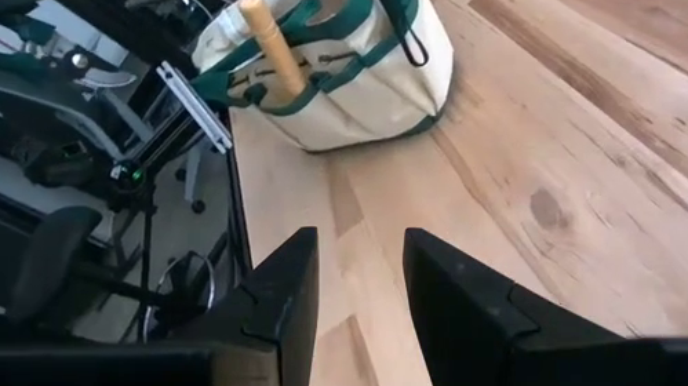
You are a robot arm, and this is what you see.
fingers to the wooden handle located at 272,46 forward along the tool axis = 221 millimeters
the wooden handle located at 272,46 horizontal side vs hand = Left
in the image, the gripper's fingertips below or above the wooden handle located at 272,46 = Below
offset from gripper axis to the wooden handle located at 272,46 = Left by 48 millimeters / up by 27 millimeters
